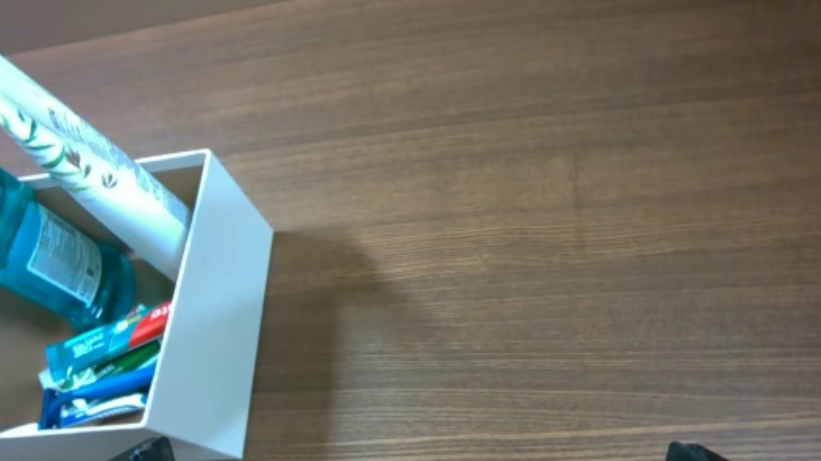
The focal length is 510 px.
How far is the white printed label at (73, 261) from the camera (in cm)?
34.5
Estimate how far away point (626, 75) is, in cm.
44.6
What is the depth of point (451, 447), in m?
0.322
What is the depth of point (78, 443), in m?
0.279
